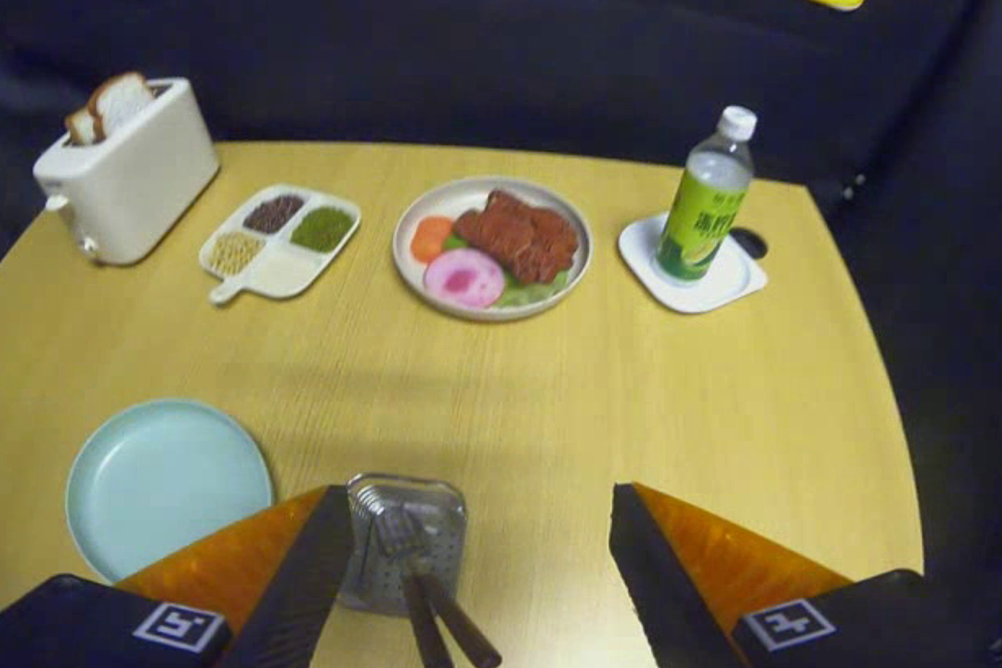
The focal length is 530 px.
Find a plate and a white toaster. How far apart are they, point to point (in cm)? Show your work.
Plate: pixel (457, 195), depth ≈ 59.6 cm
White toaster: pixel (124, 183), depth ≈ 48.2 cm
Gap in the image plane ≈ 36.8 cm
Depth gap = 59.6 - 48.2 = 11.4 cm
Distance = √(gap in the image plane² + depth gap²) = √(36.8² + 11.4²) = 38.5 cm
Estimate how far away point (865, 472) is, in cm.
36.1
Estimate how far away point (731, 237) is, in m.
0.551
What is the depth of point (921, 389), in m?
0.666
